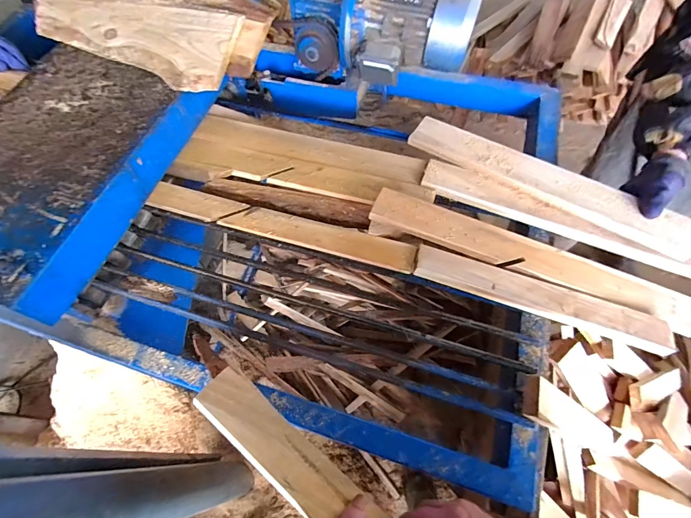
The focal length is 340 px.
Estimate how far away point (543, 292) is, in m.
0.525
